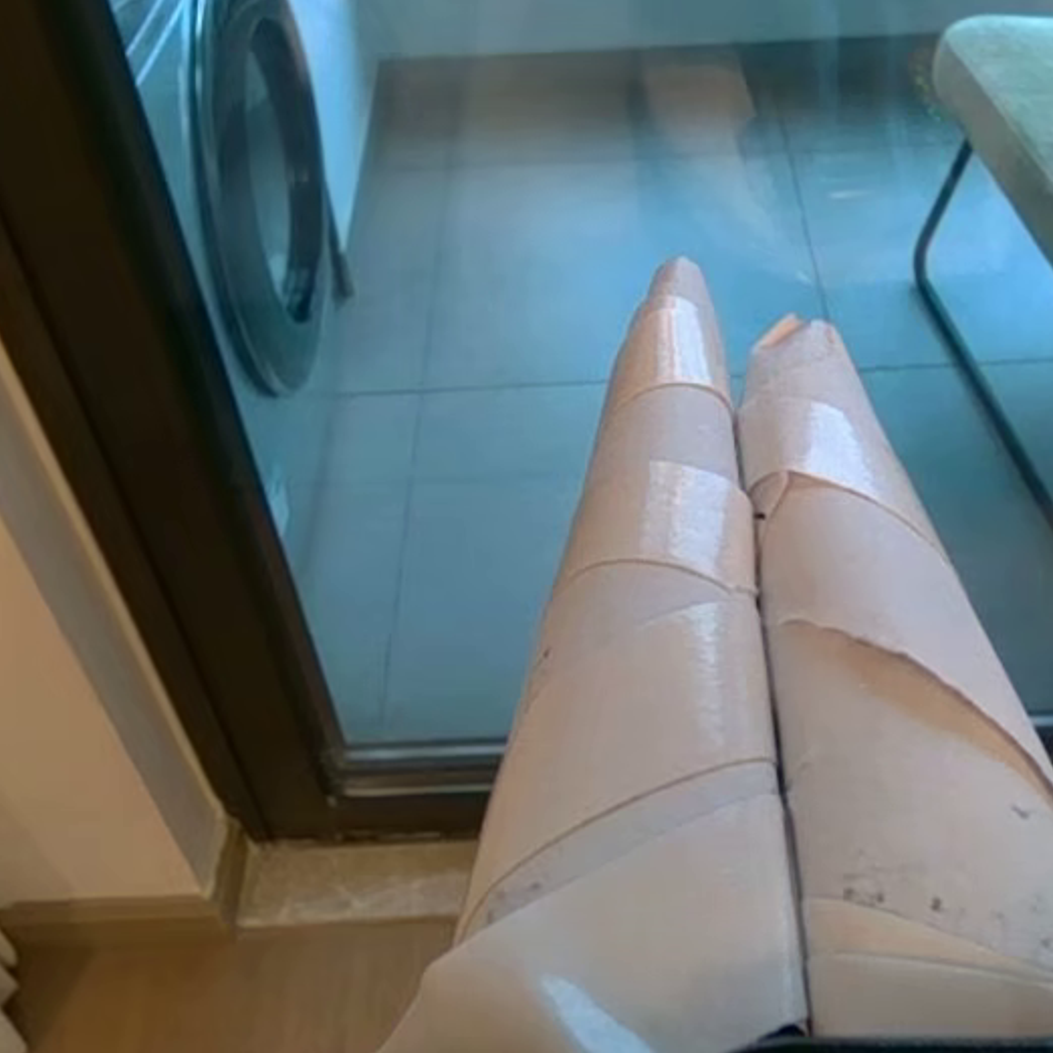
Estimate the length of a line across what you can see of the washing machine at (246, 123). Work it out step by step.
Physical size ≈ 10.6 cm
Edge pixels: (155, 147), (313, 106)
Size in pixels = sqrt((313 - 155)^2 + (147 - 106)^2) = 163 px
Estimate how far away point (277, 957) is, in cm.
130.8
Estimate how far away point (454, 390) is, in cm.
99.5
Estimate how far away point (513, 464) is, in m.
1.057
